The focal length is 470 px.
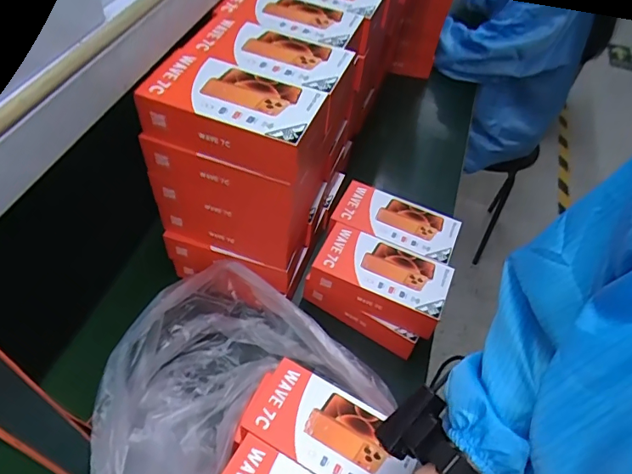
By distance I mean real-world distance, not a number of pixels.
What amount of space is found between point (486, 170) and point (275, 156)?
1.11m

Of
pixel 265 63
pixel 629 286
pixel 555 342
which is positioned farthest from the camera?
pixel 265 63

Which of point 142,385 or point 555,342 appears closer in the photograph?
point 555,342

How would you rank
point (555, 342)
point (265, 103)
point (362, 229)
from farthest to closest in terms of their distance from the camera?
point (362, 229) → point (265, 103) → point (555, 342)

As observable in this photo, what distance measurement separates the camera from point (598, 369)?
0.26 meters

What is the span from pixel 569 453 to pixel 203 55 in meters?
0.51

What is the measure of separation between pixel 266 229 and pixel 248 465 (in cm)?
26.3

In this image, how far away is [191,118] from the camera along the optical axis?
1.593ft

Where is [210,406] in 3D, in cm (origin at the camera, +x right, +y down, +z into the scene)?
(-13.4, 21.5, 60.0)

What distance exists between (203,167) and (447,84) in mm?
888

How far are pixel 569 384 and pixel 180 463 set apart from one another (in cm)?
40.6

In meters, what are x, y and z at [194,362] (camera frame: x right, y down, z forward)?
(-0.167, 0.173, 0.655)

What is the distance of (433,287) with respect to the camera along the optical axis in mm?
642

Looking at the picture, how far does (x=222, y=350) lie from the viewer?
67.6 centimetres

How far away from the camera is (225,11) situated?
0.62m

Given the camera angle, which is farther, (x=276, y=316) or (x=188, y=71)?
(x=276, y=316)

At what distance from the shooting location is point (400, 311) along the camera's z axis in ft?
2.08

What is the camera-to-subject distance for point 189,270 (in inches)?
28.69

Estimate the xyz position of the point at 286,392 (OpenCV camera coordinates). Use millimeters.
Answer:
(-33, 175, 533)

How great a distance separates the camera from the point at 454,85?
1.21 meters

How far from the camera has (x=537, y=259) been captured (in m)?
0.41

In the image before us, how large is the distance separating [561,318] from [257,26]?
0.48m

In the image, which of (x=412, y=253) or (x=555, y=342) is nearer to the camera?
(x=555, y=342)
